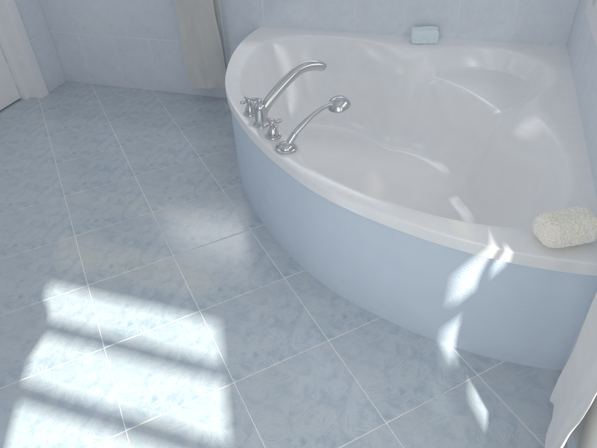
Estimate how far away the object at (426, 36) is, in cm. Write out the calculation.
Endpoints: (410, 35), (438, 35)
Actual size ~ 13.8 cm
Apparent size = 438 - 410 = 28 px
Focal length ~ 520 px
Distance = focal length * actual size / apparent size = 520 * 13.8 / 28 = 256.3 cm
